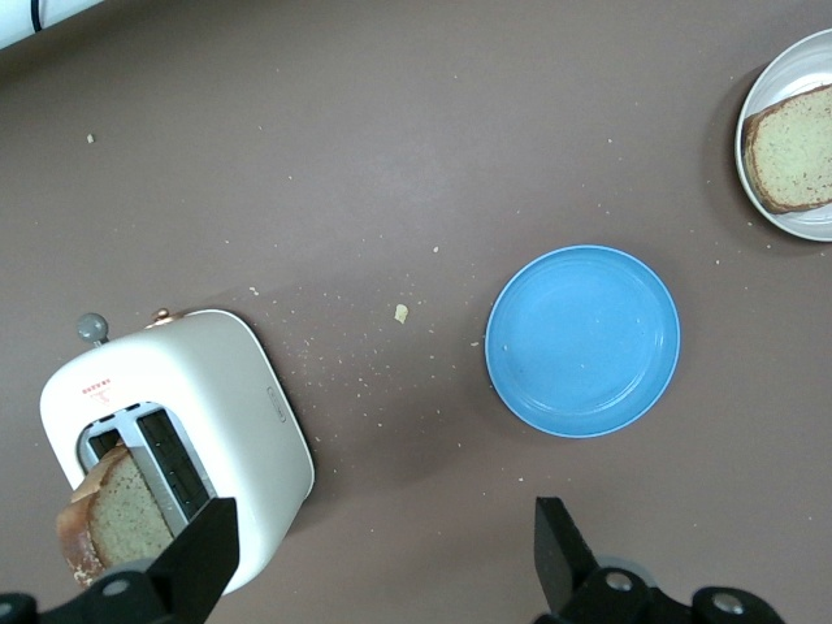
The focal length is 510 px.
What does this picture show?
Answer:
It shows a white toaster with a slice of bread by its slots, an empty blue plate, and another slice on a white plate, all on a crumb-strewn surface.
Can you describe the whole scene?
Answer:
A brownish-grey surface is scattered with crumbs, and a white toaster sits at the left with a slice of bread at one of its slots. An empty blue plate lies right of centre, and a white plate holding bread is partly cut off at the right edge. Two black gripper fingers reach in from the bottom.
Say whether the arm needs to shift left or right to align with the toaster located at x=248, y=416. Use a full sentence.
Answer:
Horizontally, the toaster located at x=248, y=416 is offset from the gripper to the left.
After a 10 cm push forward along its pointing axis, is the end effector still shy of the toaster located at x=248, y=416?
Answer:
Yes.
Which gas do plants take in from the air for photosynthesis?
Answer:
Carbon dioxide
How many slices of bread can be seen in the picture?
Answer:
Two slices
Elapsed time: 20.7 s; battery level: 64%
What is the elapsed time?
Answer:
20.7 s
